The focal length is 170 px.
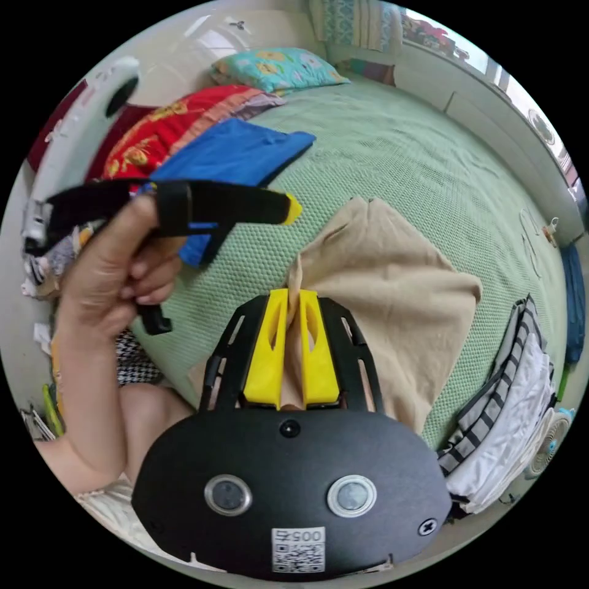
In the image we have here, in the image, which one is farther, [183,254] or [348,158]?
[348,158]

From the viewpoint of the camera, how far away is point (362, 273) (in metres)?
0.182

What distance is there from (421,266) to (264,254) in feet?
0.637

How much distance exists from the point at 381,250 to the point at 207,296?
22.2 centimetres

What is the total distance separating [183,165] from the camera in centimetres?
20.2

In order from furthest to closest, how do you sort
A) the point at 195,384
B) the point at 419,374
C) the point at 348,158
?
the point at 348,158, the point at 195,384, the point at 419,374

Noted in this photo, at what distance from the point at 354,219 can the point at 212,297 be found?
0.203 m

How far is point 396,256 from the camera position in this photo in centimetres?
17.9

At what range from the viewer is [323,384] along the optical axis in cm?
6.3

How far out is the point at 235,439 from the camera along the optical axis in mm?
40

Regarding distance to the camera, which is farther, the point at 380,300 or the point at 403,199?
the point at 403,199

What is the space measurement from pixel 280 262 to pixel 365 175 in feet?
0.648

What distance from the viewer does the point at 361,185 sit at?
0.210 metres

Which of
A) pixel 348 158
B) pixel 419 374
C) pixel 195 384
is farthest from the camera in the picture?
pixel 348 158

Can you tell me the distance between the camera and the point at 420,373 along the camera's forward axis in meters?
0.161

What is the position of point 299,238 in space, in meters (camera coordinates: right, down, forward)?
(0.003, -0.071, 0.198)

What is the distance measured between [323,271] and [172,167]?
0.315m

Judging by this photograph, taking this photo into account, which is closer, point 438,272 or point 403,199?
point 438,272

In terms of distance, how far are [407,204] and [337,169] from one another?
0.120m

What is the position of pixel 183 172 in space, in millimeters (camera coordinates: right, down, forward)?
(-188, -208, 200)

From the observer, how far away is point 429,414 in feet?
0.500

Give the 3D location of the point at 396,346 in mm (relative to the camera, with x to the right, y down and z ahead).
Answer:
(113, 55, 172)

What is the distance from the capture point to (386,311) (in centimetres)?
17.2
